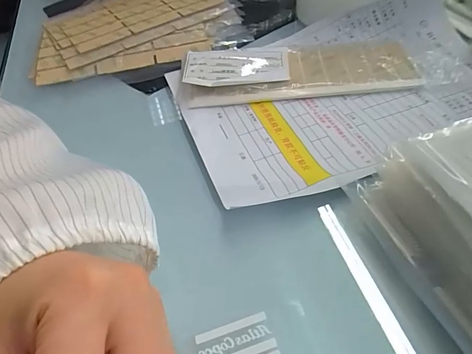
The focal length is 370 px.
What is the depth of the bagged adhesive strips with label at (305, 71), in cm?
35.2
